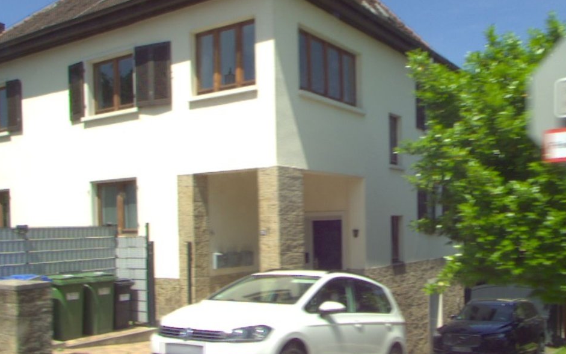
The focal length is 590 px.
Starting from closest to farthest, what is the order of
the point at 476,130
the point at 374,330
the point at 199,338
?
the point at 199,338 → the point at 374,330 → the point at 476,130

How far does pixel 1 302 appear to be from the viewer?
275 inches

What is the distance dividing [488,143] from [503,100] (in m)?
0.65

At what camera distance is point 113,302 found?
10946mm

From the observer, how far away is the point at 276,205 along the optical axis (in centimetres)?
1111

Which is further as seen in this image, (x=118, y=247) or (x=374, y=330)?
(x=118, y=247)

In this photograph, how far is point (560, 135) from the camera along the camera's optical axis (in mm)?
3891

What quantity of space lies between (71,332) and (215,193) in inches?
164

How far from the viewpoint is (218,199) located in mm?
13024

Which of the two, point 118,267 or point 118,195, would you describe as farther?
point 118,195

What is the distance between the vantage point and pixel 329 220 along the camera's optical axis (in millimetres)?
15071

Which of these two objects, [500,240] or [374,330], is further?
[500,240]

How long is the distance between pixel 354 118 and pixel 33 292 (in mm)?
8487

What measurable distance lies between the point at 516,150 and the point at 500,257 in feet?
5.31

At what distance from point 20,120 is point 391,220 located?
32.6 feet

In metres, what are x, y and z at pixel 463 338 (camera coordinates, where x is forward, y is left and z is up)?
(13.67, -4.33, -3.72)

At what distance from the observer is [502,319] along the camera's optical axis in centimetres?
1484

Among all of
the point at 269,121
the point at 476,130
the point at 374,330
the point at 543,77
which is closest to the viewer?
the point at 543,77

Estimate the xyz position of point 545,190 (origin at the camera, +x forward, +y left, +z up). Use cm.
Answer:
(809, -366, -18)

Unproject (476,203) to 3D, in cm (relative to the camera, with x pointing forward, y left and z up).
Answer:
(885, -296, -38)

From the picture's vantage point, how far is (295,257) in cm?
1141

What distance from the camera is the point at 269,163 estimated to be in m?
11.3

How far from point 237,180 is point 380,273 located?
13.5ft
